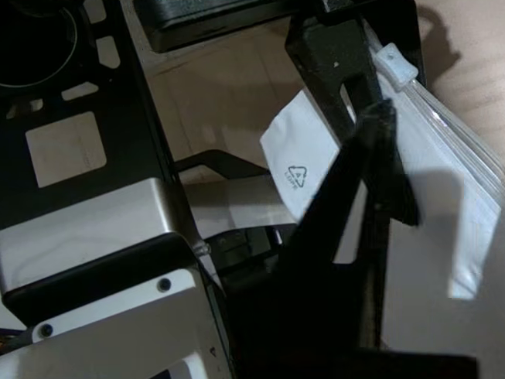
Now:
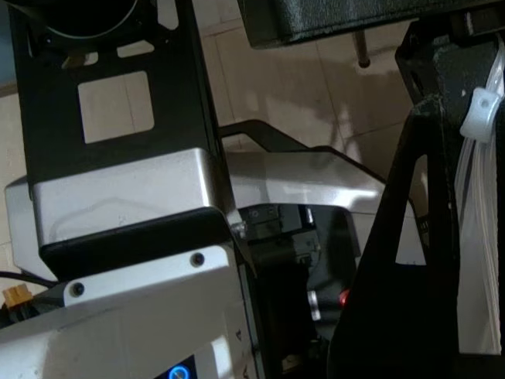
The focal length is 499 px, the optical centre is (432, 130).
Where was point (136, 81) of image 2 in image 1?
[84, 123]
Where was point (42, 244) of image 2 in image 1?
[4, 291]
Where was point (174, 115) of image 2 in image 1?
[125, 150]
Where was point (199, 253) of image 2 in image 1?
[165, 278]
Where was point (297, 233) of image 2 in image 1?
[268, 256]
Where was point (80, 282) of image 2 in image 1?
[48, 323]
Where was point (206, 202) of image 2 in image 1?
[166, 228]
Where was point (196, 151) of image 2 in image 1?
[151, 180]
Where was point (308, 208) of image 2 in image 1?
[275, 229]
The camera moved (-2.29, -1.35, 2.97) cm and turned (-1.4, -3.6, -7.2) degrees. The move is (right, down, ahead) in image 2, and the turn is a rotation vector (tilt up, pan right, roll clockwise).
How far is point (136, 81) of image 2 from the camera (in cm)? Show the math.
Same point in image 1: (84, 123)
Lens distortion: too large to triangulate
Estimated depth ~ 46.6 cm
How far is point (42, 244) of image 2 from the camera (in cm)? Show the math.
Same point in image 1: (4, 291)
Lens distortion: too large to triangulate
Estimated depth ~ 41.8 cm
